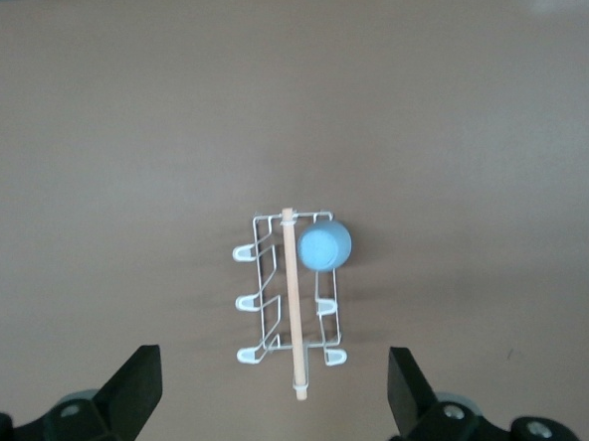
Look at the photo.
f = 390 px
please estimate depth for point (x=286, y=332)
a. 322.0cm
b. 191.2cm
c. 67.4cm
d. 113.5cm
c

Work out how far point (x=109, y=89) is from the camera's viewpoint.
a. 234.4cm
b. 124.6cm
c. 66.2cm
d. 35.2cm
c

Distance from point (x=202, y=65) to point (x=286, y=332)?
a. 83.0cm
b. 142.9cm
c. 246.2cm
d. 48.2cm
d

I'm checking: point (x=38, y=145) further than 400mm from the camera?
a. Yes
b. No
a

